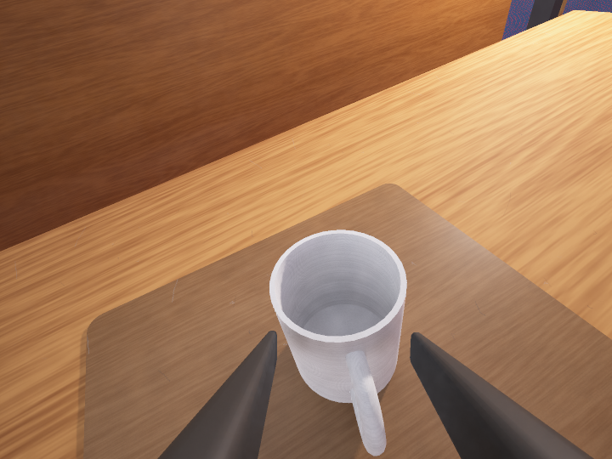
Of the pair the surface at (23, 331) and the surface at (411, 307), the one farther out is the surface at (23, 331).
Of the surface at (33, 189) and the surface at (108, 421), the one in front from the camera's view is the surface at (108, 421).
The estimated depth of the mug located at (339, 303) from the camera is 248 mm.
The depth at the surface at (416, 127) is 440 mm.
Between the surface at (429, 96) and the surface at (467, 12), the one that lies farther from the camera is the surface at (467, 12).
The mug located at (339, 303) and the surface at (411, 307) are 55 mm apart.
The actual distance between the surface at (108, 421) and the surface at (23, 331) is close to 144 mm.
Going straight from the surface at (33, 189) to the surface at (429, 96) covers 644 mm.
